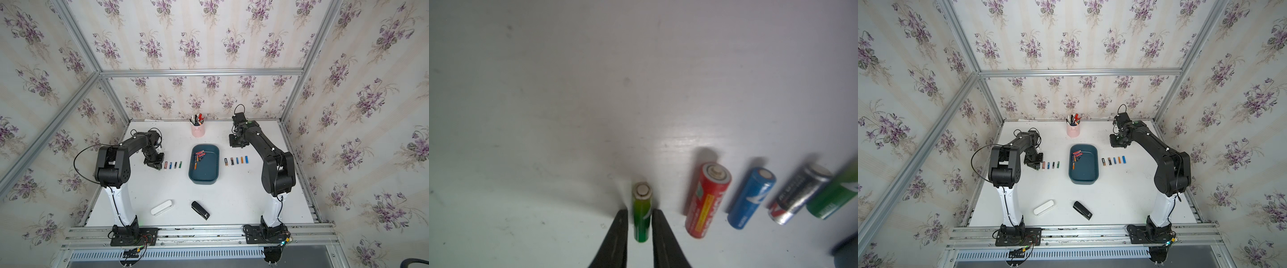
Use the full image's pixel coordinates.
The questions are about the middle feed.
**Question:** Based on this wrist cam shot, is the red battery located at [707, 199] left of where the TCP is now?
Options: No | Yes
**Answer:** No

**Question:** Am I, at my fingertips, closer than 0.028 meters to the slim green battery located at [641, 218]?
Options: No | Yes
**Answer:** Yes

